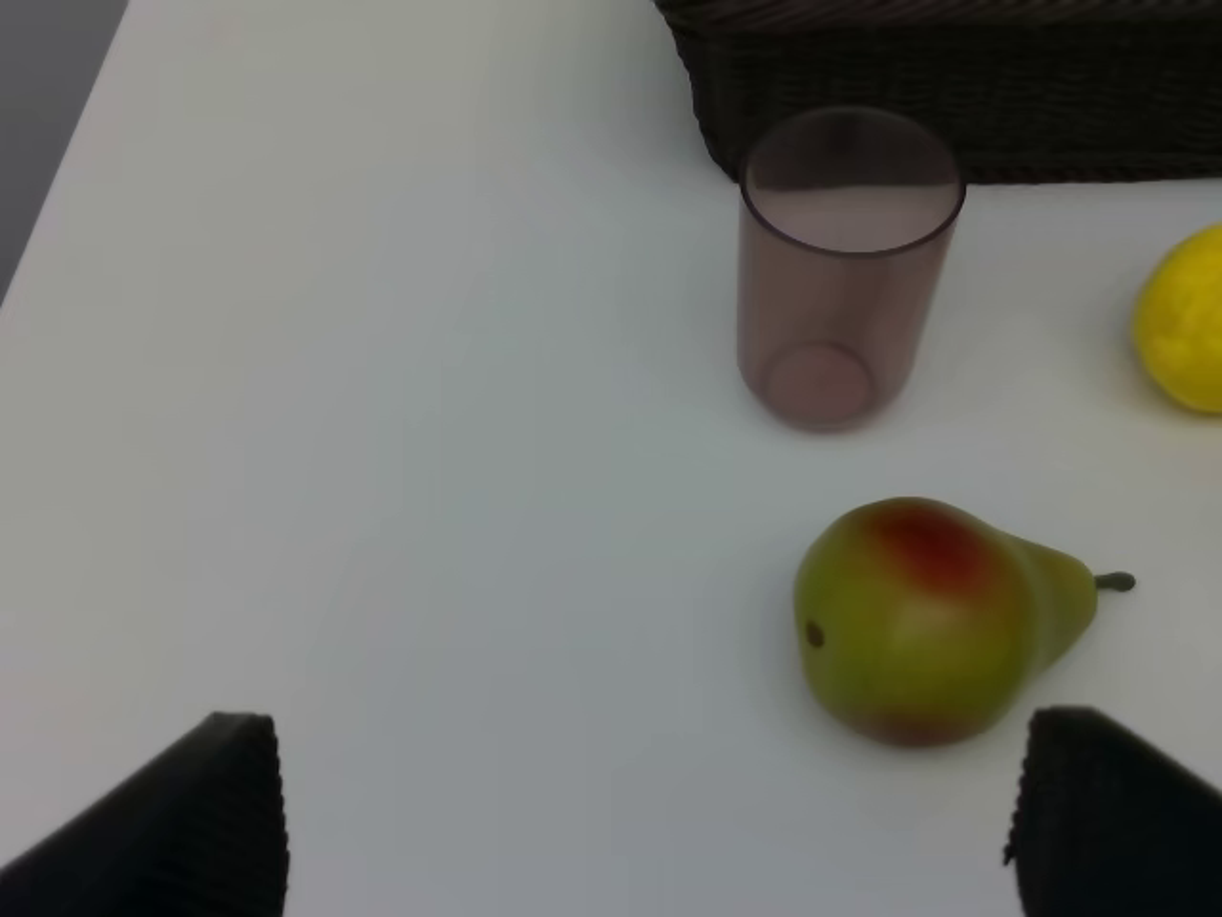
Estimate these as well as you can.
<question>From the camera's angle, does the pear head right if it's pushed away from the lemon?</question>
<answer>no</answer>
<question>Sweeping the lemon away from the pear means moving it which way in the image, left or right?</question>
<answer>right</answer>
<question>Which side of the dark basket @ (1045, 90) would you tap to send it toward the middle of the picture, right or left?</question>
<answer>right</answer>
